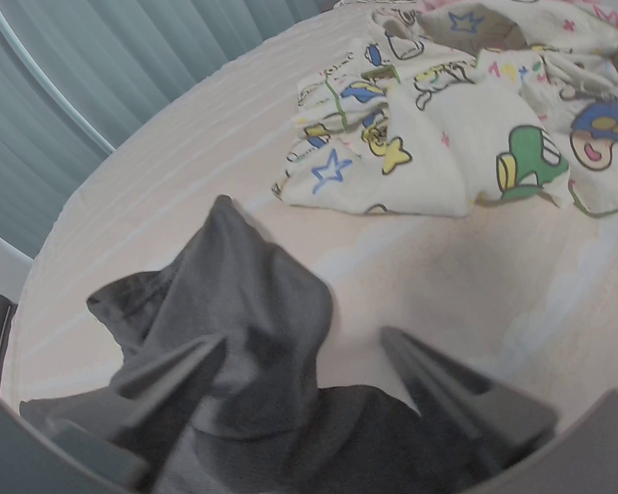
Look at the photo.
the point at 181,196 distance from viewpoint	21 cm.
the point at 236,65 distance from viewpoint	55 cm.
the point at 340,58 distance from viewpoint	26 cm.
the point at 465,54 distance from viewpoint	10 cm.
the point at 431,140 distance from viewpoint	10 cm.
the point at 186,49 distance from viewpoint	76 cm.
